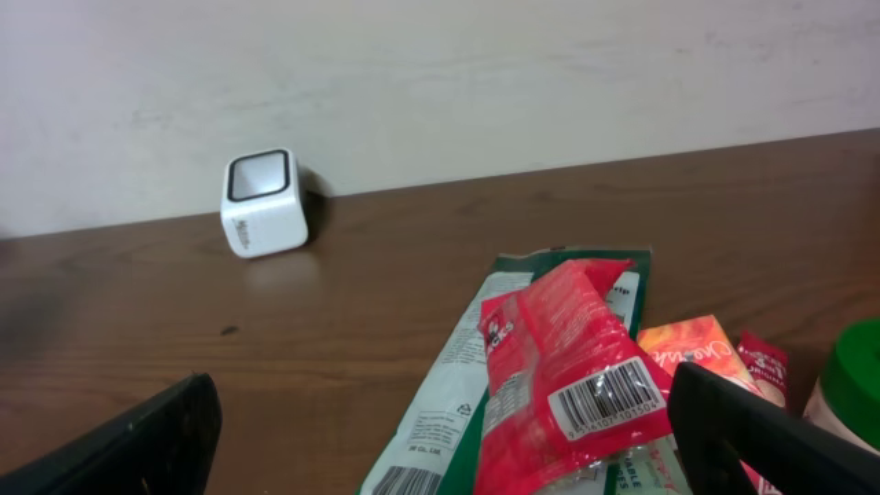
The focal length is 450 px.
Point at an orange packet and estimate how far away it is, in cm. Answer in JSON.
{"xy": [695, 345], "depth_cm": 26.4}
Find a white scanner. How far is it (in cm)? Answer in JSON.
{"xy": [263, 205], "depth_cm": 48.5}
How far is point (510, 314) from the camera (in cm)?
27.0
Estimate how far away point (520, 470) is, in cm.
19.6
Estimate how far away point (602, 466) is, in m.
0.215
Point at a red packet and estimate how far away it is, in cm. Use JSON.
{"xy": [571, 359], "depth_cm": 20.0}
